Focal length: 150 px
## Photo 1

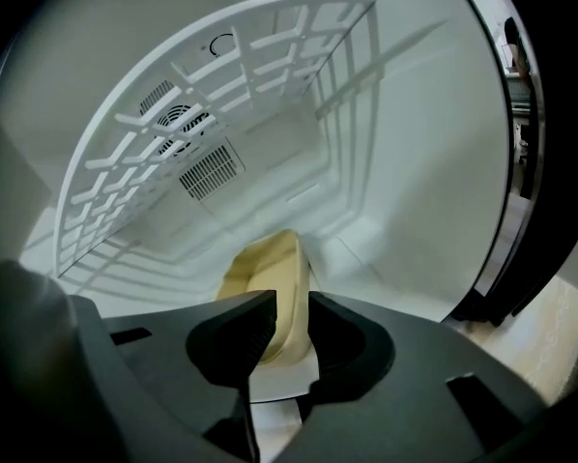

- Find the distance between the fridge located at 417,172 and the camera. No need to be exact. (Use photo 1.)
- 83 millimeters
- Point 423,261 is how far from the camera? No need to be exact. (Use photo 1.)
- 115 millimeters
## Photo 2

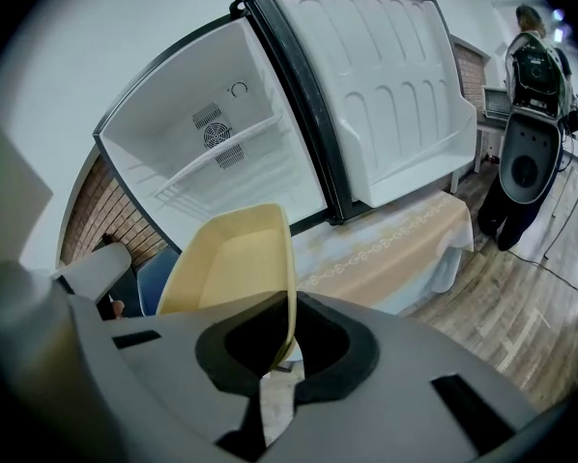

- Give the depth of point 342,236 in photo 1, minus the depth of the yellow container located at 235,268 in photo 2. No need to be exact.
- 67 millimeters
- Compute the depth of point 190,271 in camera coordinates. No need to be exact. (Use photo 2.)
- 152 millimeters
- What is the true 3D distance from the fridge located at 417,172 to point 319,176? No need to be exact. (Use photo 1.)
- 153 millimeters
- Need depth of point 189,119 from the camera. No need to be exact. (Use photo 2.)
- 326 millimeters
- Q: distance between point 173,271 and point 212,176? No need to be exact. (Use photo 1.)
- 204 millimeters
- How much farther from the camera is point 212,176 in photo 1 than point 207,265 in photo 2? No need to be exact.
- 30 millimeters
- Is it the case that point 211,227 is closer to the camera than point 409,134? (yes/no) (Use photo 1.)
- no
